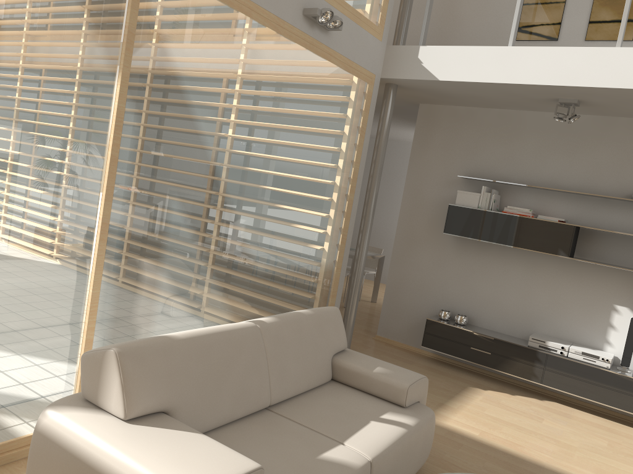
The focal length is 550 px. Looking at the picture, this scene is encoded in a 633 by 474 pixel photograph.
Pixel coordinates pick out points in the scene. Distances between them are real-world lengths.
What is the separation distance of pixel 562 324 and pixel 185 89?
4111 millimetres

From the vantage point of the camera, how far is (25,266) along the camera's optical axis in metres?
2.62

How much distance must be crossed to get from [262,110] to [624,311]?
3728 mm

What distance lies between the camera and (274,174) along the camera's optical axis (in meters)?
4.05

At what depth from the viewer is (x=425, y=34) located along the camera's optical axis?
196 inches

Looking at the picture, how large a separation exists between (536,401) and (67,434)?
427 centimetres

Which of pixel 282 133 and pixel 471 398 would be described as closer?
pixel 282 133

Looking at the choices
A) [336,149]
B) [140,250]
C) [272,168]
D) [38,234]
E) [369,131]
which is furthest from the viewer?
[369,131]

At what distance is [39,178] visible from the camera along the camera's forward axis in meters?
2.59

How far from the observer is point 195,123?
3312 mm

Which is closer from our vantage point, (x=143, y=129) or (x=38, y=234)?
(x=38, y=234)

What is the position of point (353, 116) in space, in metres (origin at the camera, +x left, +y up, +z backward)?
(-0.32, 1.06, -4.84)

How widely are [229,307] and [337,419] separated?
4.44 feet

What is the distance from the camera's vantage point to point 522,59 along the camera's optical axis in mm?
4429

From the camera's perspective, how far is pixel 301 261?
15.1 ft

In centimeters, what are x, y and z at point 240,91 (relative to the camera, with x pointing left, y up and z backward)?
(50, 95, -358)

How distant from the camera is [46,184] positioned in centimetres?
263

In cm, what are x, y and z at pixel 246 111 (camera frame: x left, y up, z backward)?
(47, 84, -367)

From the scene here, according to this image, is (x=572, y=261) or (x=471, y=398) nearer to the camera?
(x=471, y=398)

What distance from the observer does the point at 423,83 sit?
503cm

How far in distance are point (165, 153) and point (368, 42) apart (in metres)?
2.43

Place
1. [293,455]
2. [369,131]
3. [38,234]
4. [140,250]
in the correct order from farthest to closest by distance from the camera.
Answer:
[369,131] → [140,250] → [38,234] → [293,455]

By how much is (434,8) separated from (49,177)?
4773 mm
